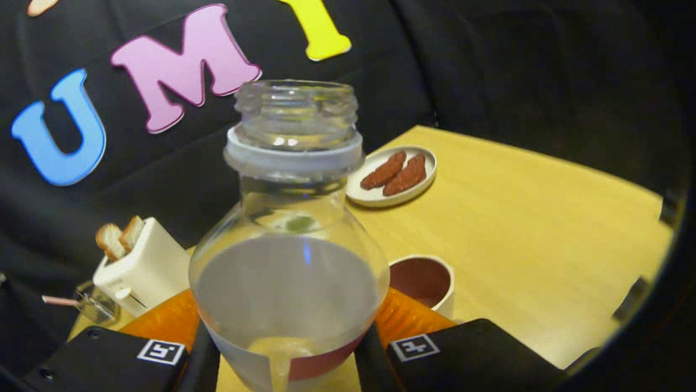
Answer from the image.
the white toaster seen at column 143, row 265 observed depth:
0.334 meters.
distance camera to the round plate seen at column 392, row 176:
0.585 meters.
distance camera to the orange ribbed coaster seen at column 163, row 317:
0.085 meters.
